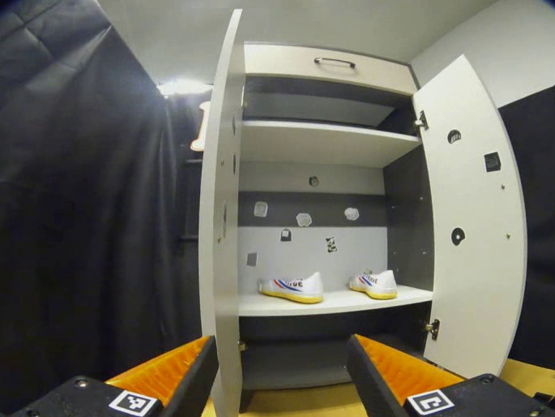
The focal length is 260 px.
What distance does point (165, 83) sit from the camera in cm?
121.9

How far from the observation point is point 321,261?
2.617 ft

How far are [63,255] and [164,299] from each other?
1.847ft

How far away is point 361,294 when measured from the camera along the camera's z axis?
62.5 centimetres

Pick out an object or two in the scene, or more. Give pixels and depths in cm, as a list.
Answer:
- open shoe cabinet (322, 214): 81.5 cm

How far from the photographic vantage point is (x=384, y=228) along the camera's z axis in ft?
2.73

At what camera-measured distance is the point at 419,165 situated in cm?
63.4

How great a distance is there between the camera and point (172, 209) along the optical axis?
1.07 metres

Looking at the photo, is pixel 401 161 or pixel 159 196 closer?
pixel 401 161

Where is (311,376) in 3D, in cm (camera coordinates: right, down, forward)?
(7.5, 42.4, 45.9)

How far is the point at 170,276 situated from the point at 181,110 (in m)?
0.94

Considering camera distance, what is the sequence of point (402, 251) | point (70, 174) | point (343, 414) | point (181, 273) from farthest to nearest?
point (181, 273) → point (402, 251) → point (70, 174) → point (343, 414)

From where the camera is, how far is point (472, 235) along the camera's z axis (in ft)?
1.36

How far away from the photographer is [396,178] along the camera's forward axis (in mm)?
767

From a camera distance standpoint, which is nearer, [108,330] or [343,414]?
[343,414]

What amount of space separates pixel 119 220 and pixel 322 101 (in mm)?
853

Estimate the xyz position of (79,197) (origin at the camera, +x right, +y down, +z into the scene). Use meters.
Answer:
(-0.573, -0.048, 0.589)

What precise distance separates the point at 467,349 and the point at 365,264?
0.49m
